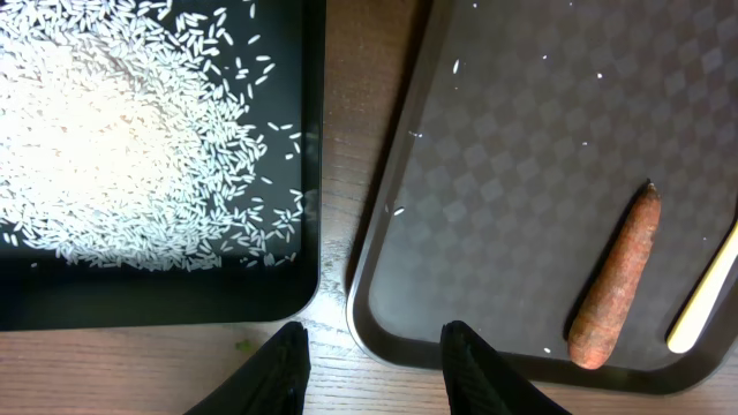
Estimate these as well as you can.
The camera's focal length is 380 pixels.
> How far into the scene is the black tray at column 58, row 295, counting from the camera?
a) 31.3 centimetres
b) 50.8 centimetres
c) 19.2 centimetres
d) 11.8 centimetres
c) 19.2 centimetres
> Which side would I find the black tray at column 58, row 295 on relative to my fingers, left or right?
a) left
b) right
a) left
